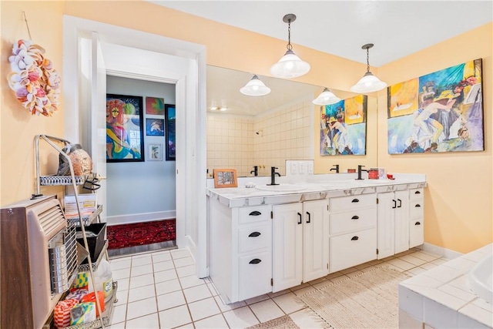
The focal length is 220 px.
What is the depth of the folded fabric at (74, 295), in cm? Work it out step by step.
Edge pixels: (64, 300), (88, 291)
Real size: about 16.2 cm
Size in pixels = sqrt((88 - 64)^2 + (300 - 291)^2) = 26 px
Distance from the camera = focal length * real size / size in pixels = 220 * 16.2 / 26 = 137.1 cm
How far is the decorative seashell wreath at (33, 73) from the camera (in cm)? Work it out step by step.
Edge pixels: (32, 42), (32, 114)
Real size: about 34.3 cm
Size in pixels = 114 - 42 = 72 px
Distance from the camera = focal length * real size / size in pixels = 220 * 34.3 / 72 = 104.8 cm
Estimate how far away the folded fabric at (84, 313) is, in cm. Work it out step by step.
Edge pixels: (70, 313), (96, 314)
Real size: about 15.0 cm
Size in pixels = sqrt((96 - 70)^2 + (314 - 313)^2) = 26 px
Distance from the camera = focal length * real size / size in pixels = 220 * 15.0 / 26 = 126.9 cm
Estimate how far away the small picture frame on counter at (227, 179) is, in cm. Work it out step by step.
Edge pixels: (213, 178), (237, 178)
Real size: about 23.1 cm
Size in pixels = 237 - 213 = 24 px
Distance from the camera = focal length * real size / size in pixels = 220 * 23.1 / 24 = 211.8 cm
